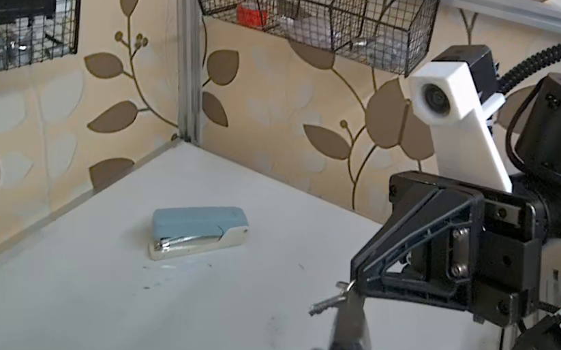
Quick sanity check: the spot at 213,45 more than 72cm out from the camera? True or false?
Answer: True.
